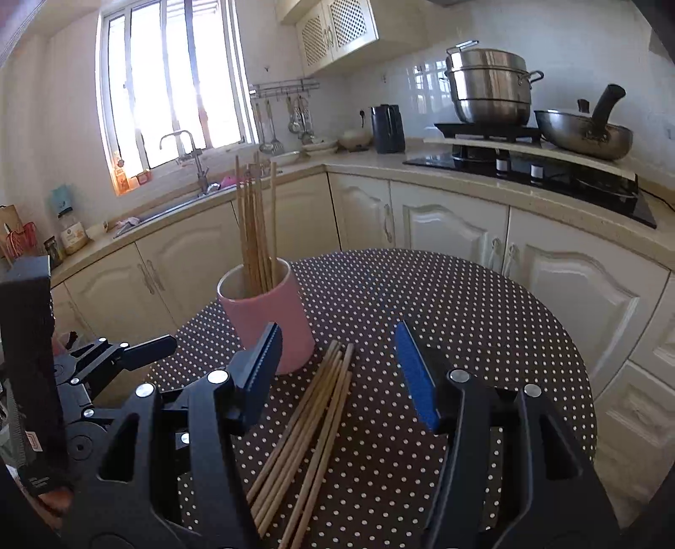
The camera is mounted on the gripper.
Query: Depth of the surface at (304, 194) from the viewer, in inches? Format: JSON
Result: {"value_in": 40.8}
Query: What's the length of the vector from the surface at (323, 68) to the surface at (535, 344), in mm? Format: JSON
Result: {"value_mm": 1511}
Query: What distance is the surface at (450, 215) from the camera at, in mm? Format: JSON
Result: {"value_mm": 603}
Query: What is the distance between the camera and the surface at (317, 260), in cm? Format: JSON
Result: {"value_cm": 47.7}
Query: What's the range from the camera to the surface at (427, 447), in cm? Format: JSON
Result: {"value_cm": 16.2}
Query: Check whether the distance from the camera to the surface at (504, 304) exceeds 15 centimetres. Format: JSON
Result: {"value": true}
